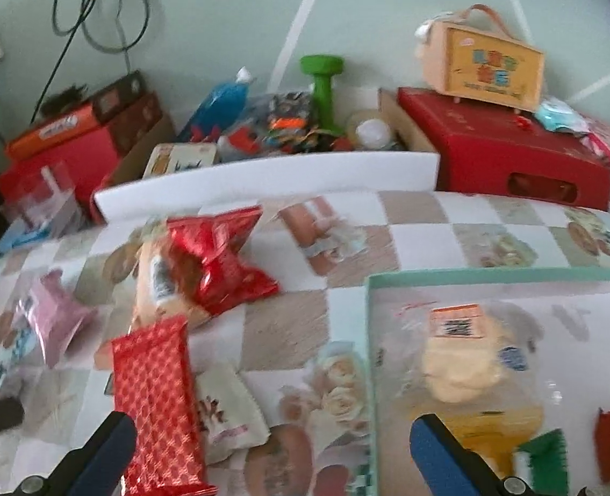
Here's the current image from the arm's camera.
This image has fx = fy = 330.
### distance camera point [306, 199]
Options: 17 centimetres | 33 centimetres
33 centimetres

### distance camera point [440, 357]
Options: 7 centimetres | 4 centimetres | 15 centimetres | 31 centimetres
15 centimetres

### distance camera point [492, 279]
Options: 22 centimetres | 46 centimetres | 95 centimetres | 10 centimetres
22 centimetres

### distance camera point [440, 136]
Options: 25 centimetres | 40 centimetres
40 centimetres

### distance camera point [306, 241]
Options: 15 centimetres | 102 centimetres | 29 centimetres | 54 centimetres
29 centimetres

### distance camera point [142, 59]
Options: 30 centimetres | 51 centimetres | 17 centimetres
51 centimetres

### Under 10 centimetres from the camera, point [223, 254]?
Options: No | Yes
No

